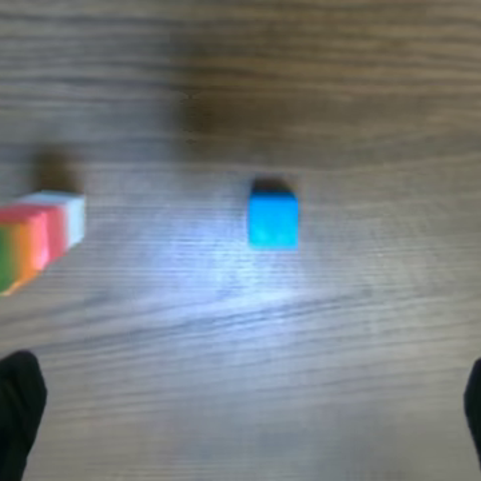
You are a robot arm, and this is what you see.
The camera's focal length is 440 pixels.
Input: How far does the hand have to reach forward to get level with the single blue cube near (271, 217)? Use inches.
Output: Estimated 5.4 inches.
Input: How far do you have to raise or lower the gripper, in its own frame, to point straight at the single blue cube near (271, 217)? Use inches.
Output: The gripper should go 0.9 inches down.
